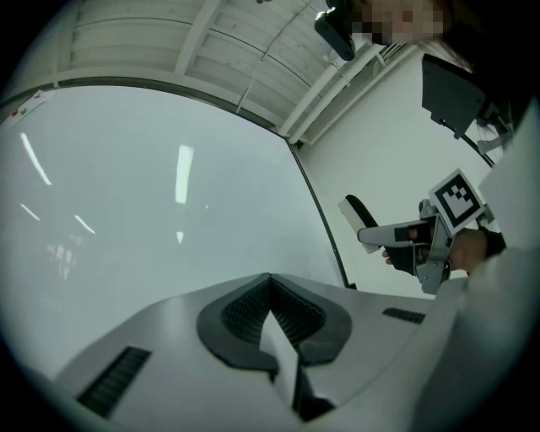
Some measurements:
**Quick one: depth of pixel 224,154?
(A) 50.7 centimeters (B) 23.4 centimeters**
B

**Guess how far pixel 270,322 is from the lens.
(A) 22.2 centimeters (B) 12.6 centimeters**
B

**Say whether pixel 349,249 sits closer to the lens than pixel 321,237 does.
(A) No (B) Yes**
A

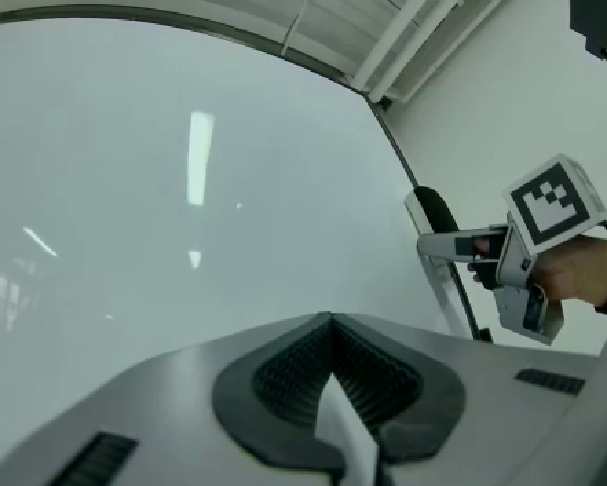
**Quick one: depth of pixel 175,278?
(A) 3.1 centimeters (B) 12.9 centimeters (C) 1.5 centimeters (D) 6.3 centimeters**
B

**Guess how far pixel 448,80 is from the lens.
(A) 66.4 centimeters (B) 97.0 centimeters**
B

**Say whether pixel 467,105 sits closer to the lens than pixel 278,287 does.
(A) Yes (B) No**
B

